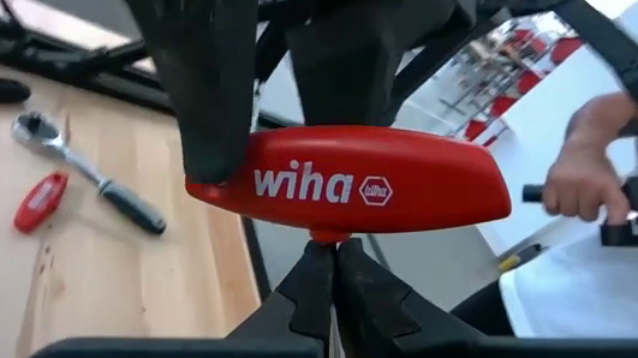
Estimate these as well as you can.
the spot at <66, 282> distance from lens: 13 inches
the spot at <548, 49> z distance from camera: 149 inches
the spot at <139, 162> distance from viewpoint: 19 inches
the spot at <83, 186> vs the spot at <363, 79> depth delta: 11 inches
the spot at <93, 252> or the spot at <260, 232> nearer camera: the spot at <93, 252>
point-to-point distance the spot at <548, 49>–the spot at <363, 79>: 173 inches
